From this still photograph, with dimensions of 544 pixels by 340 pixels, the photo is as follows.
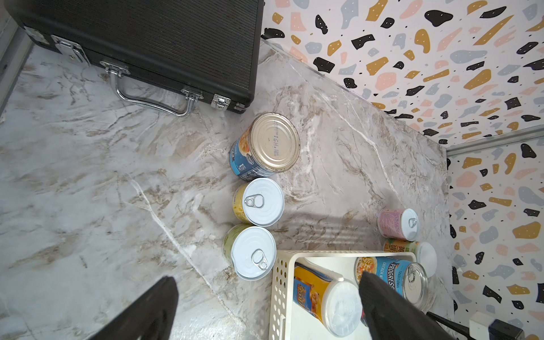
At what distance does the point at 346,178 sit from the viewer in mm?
484

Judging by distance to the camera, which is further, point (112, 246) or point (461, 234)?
point (461, 234)

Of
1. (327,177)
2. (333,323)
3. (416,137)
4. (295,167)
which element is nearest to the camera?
(333,323)

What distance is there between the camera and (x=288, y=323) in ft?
0.908

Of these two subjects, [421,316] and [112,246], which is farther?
[112,246]

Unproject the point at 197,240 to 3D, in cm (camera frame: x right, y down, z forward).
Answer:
(-11.7, 9.9, 31.6)

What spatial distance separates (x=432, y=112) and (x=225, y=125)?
0.648 meters

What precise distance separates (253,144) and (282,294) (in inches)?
8.68

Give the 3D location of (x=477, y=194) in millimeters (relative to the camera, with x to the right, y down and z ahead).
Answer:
(751, 58, 684)

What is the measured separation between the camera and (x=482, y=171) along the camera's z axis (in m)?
0.685

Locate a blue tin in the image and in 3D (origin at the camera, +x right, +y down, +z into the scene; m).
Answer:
(271, 144), at (0.004, -0.043, 0.276)

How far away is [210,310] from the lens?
31.2 cm

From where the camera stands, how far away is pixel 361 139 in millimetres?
527

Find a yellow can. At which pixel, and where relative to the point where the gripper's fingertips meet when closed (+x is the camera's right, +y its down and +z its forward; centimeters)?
(261, 201), offset (-1.1, -1.2, 21.5)

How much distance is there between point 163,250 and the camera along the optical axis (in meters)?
0.294

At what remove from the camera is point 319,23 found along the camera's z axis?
1.321 ft

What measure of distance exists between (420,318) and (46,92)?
43.2 cm

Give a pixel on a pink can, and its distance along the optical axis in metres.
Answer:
(403, 223), 0.464 metres

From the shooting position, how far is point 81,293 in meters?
0.249

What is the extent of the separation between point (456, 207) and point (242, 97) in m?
0.891

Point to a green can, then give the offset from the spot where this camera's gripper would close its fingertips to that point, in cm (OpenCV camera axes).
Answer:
(253, 250), offset (-2.3, 5.5, 19.8)
